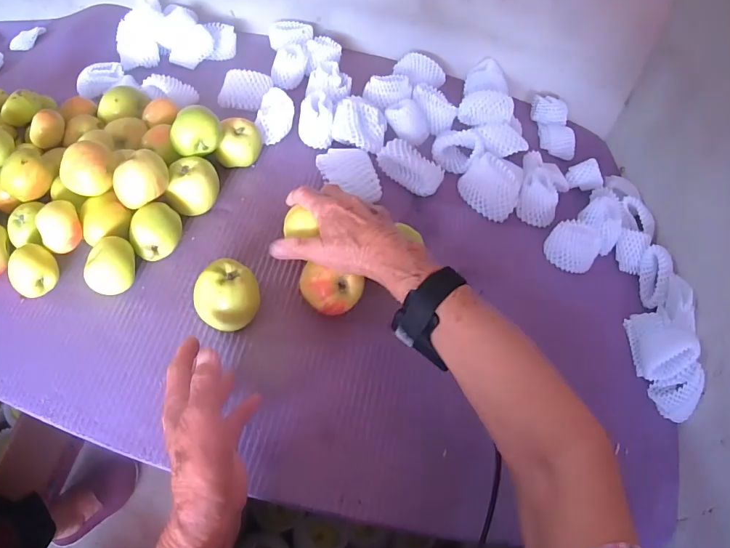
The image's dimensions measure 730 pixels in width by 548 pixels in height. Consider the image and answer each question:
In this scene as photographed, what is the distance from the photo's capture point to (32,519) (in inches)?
15.28

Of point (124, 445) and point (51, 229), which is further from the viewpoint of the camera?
point (51, 229)

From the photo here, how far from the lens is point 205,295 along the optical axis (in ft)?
1.277

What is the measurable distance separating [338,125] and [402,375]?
344mm

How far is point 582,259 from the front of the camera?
1.820 ft

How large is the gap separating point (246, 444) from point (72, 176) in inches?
12.93

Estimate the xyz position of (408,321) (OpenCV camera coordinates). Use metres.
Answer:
(0.035, 0.036, 0.347)

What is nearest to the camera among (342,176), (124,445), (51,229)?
(124,445)

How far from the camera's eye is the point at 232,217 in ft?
1.652

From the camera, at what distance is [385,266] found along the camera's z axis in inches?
14.41

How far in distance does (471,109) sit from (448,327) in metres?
0.442

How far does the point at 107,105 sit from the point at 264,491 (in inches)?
20.92

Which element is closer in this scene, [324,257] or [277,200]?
[324,257]

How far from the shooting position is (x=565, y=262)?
558 mm

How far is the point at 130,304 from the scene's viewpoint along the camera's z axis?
410mm

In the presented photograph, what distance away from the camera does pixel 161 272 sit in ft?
1.440

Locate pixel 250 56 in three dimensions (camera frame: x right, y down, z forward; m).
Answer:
(-0.191, -0.409, 0.743)

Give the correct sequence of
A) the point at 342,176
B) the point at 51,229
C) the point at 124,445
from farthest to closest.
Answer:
the point at 342,176, the point at 51,229, the point at 124,445

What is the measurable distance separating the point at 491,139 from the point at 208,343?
0.480 metres

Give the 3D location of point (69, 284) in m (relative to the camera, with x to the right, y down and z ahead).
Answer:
(-0.311, 0.007, 0.400)

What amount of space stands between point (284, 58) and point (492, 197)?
1.318ft

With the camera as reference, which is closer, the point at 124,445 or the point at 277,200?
the point at 124,445

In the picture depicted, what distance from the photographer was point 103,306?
401 mm
